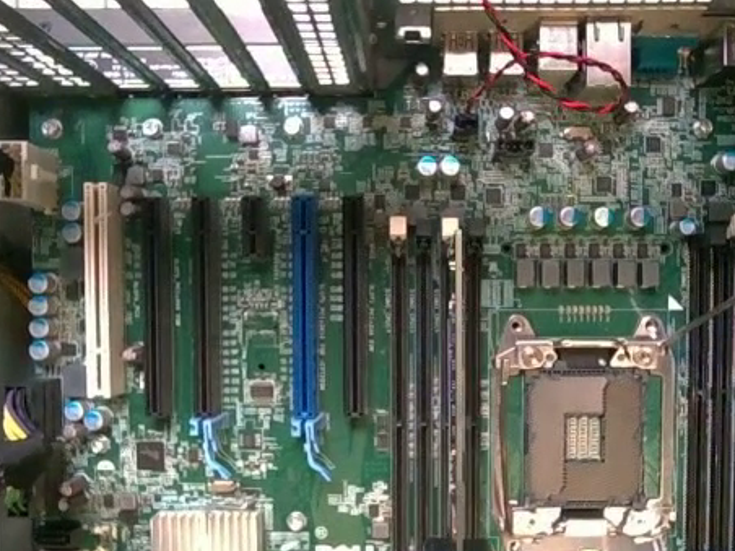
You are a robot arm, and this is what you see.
| depth reading for the spot at x=722, y=542 (millimeters) | 251 |
| the spot at x=295, y=387 depth (from camera) (millimeters) | 261 |
| camera depth of the spot at x=358, y=252 (millimeters) | 265 |
| measured distance the spot at x=600, y=312 to the spot at x=636, y=75 (millimeters) | 99 |
| Euclidean the spot at x=693, y=434–the spot at x=722, y=542 (millimeters) | 47 |
| camera range to the spot at x=636, y=75 (millimeters) | 263 |
| the spot at x=600, y=312 camera depth (millimeters) | 261 |
| depth at the spot at x=313, y=522 (millimeters) | 266 |
